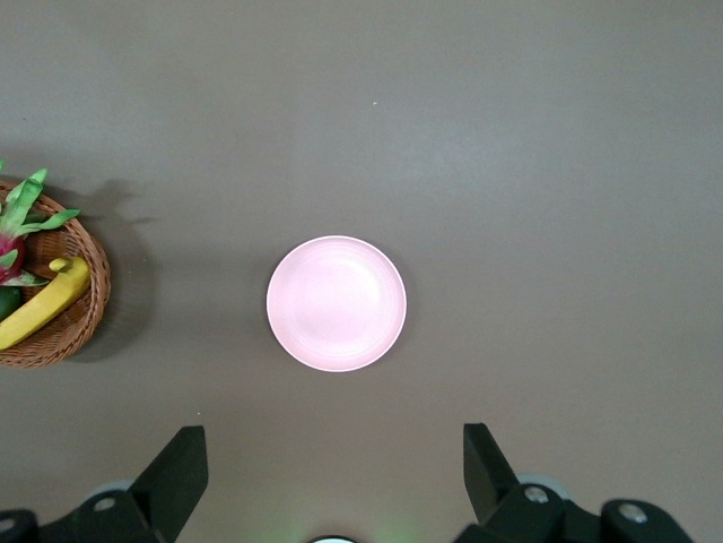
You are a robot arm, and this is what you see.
### For this image, determine the depth of the spot at pixel <32, 332>. [meters]
about 0.595m

### What's the camera's distance to the spot at pixel <92, 286>? [meters]
about 0.606m

### Report the depth value at the pink plate located at <337, 304>. [meters]
about 0.635m

### Range to the spot at pixel <220, 507>? [meters]
about 0.697m

### I'd like the distance from the camera to the spot at pixel <290, 231>. [meters]
about 0.627m

### So how far away from us is the spot at pixel <5, 354> in this picture? [meters]
about 0.593m

### Can you tell how far the spot at pixel <138, 106> is from the camera? [meters]
about 0.601m

